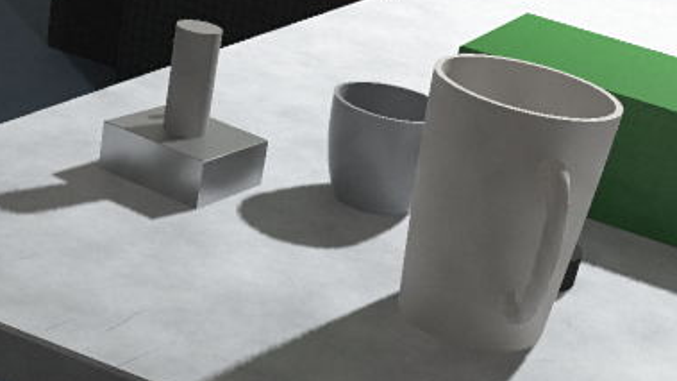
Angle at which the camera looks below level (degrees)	21 deg
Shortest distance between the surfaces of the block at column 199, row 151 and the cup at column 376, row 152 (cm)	3.6 centimetres
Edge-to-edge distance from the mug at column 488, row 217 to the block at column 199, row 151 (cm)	13.0 centimetres
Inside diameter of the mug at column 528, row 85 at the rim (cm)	8.9 centimetres
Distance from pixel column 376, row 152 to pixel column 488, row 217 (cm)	16.0 centimetres
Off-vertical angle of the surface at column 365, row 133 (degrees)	2 deg
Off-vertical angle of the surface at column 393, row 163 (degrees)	7 deg
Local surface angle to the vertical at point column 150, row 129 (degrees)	88 deg
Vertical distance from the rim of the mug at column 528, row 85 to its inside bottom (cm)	12.6 centimetres
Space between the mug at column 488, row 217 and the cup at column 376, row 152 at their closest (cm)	7.0 centimetres
